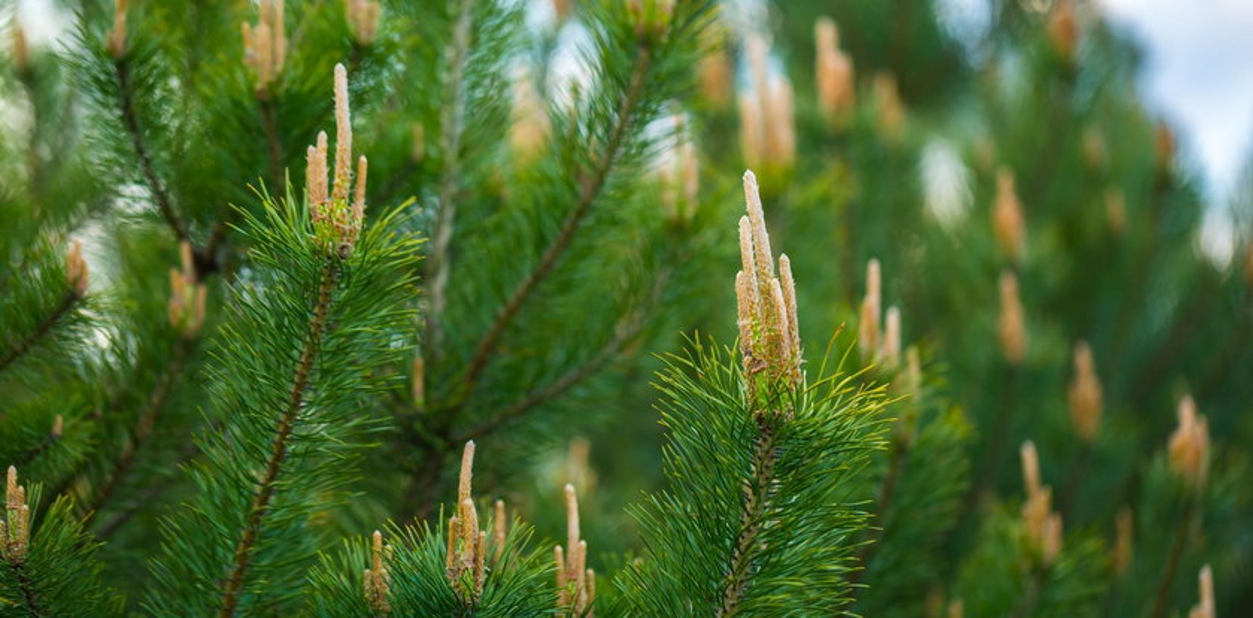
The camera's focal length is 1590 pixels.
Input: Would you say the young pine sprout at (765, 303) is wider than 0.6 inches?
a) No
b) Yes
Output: b) Yes
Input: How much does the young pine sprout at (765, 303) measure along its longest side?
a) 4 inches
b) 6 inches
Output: a) 4 inches
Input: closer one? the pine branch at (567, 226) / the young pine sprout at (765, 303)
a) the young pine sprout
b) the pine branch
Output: a) the young pine sprout
